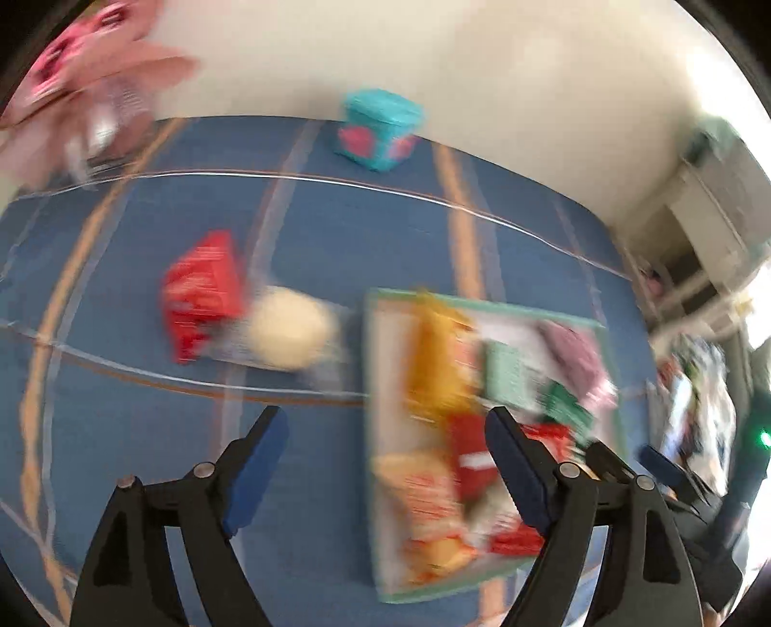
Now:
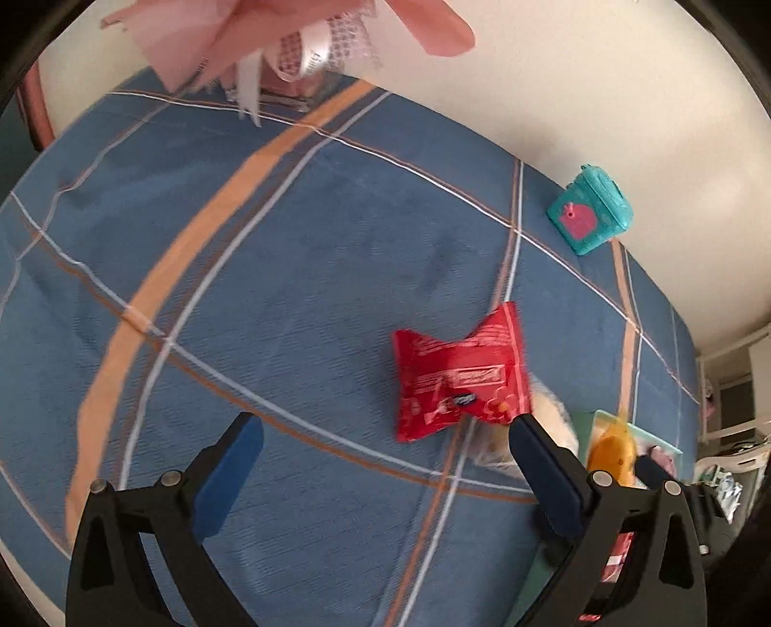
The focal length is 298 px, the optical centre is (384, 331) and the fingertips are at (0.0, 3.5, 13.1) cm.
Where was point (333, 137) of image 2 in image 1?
[140, 176]
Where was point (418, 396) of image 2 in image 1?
[179, 320]
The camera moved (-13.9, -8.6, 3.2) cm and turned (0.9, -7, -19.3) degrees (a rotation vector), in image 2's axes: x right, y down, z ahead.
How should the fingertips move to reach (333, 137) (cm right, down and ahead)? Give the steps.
Match in image 1: (140, 176)
Lens distortion: too large to triangulate
Depth by eye ≈ 23.2 cm
Right of the camera ≈ -4.8 cm
Down from the camera ≈ -18.2 cm
Offset = (right, down, depth) - fingertips = (-4.8, -18.2, 23.2) - (0.0, 3.5, 13.1) = (-4.8, -21.7, 10.1) cm
Between the fingers? no
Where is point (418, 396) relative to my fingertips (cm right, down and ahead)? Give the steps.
Match in image 1: (179, 320)
Lens distortion: too large to triangulate
Depth by eye ≈ 16.0 cm
Right of the camera = (x - centre x) × depth / focal length = (418 - 384) × 16.0 / 298 = 1.8 cm
Down from the camera = (y - centre y) × depth / focal length = (396 - 331) × 16.0 / 298 = 3.5 cm
Offset = (right, down, depth) - fingertips = (1.8, 3.5, 16.0) - (0.0, 3.5, 13.1) = (1.8, 0.0, 2.9) cm
Between the fingers? no
